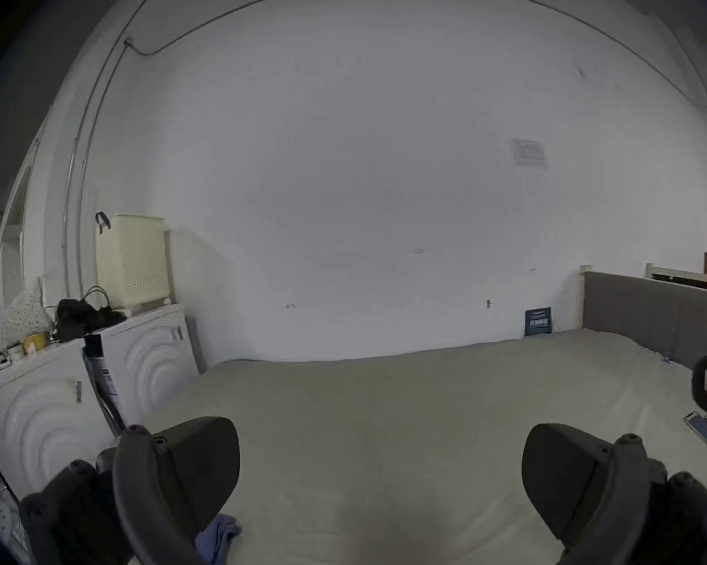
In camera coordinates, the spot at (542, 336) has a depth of 0.989 m.
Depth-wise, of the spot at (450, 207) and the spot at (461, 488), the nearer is the spot at (461, 488).
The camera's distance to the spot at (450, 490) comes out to 0.344 m.
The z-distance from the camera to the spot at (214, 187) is 1.238 m.
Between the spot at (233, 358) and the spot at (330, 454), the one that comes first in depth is the spot at (330, 454).
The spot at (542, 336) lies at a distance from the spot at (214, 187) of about 1.888 m.
